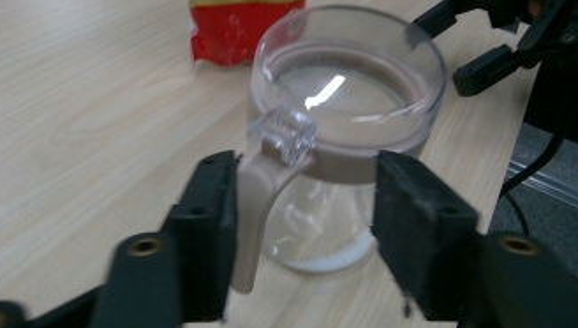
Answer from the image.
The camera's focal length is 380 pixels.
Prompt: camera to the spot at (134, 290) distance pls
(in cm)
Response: Maybe 6.0 centimeters.

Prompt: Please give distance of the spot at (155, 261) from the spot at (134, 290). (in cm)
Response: The distance is about 0.7 centimeters.

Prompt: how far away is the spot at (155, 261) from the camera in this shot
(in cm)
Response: Close to 6.7 centimeters.

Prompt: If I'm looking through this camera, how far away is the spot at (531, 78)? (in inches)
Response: 14.6 inches or so.

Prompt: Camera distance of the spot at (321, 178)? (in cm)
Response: Around 14.6 centimeters.

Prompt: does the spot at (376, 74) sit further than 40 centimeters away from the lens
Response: No

